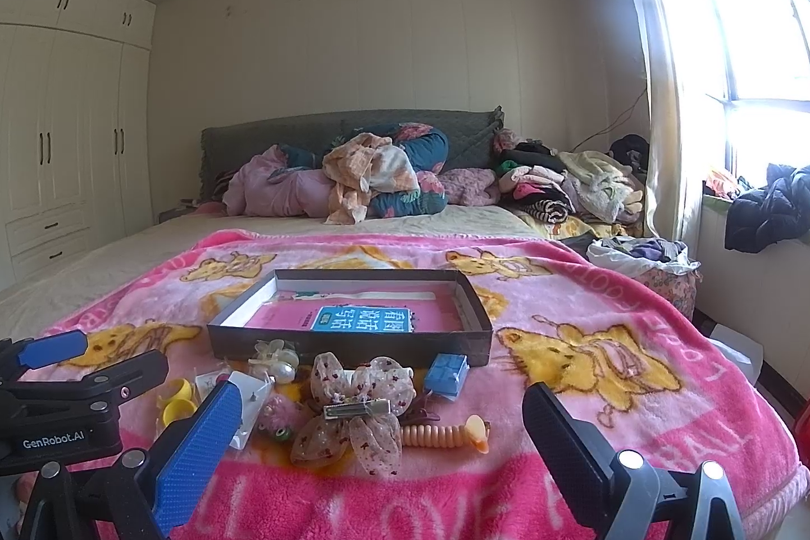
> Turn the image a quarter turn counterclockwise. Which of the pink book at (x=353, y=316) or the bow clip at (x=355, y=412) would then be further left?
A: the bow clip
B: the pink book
B: the pink book
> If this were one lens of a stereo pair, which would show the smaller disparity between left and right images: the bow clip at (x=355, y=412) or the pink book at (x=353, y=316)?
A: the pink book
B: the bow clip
A: the pink book
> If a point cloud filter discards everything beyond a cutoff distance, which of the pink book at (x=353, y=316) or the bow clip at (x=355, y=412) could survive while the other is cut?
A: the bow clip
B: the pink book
A: the bow clip
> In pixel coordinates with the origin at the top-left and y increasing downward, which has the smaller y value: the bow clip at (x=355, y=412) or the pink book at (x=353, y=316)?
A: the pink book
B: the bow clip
A: the pink book
